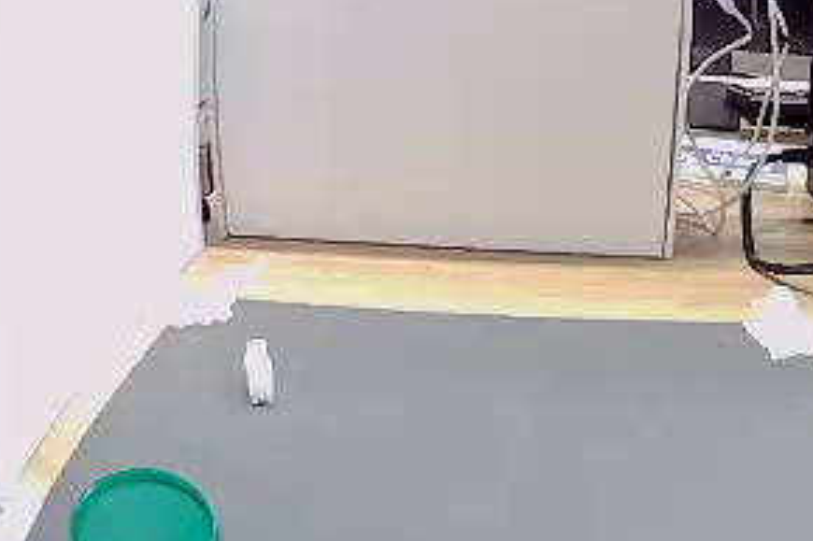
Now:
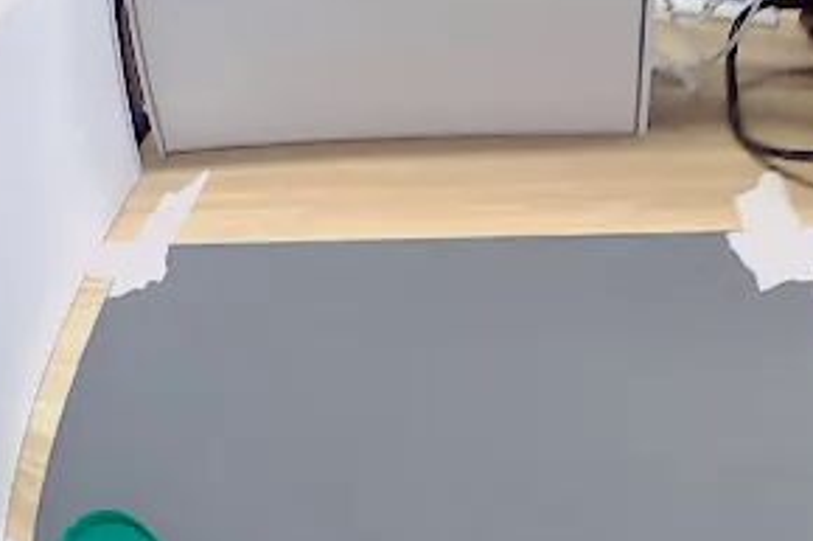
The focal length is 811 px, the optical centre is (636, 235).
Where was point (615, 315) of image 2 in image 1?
[646, 373]
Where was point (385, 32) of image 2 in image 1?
[448, 147]
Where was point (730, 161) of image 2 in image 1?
[745, 278]
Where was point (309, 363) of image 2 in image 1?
[369, 390]
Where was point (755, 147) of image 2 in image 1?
[767, 266]
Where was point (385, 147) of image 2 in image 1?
[438, 256]
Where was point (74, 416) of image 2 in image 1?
[120, 407]
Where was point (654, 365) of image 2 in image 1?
[680, 406]
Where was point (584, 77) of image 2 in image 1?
[619, 202]
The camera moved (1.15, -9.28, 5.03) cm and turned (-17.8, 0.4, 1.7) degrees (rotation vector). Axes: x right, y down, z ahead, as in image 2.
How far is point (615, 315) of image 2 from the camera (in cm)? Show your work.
Match in image 1: (646, 373)
Lens distortion: small
With the camera's turn undone = (646, 373) rotated by (17.8, -0.4, -1.7) degrees = (641, 119)
Shift in y = 119 - 315 = -196 px
Pixels from centre = 119 - 235 = -116 px
Depth = (focal length * move down - pixels from centre * move ahead) / shift = (811 * (-9.28) - (-116) * 5.03) / (-196) = (-7526.08 - (-583.48)) / (-196) = -6942.6 / (-196) = 35.4 cm
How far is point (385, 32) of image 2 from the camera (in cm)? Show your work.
Match in image 1: (448, 147)
Lens distortion: too large to triangulate
Depth by eye ≈ 42.0 cm
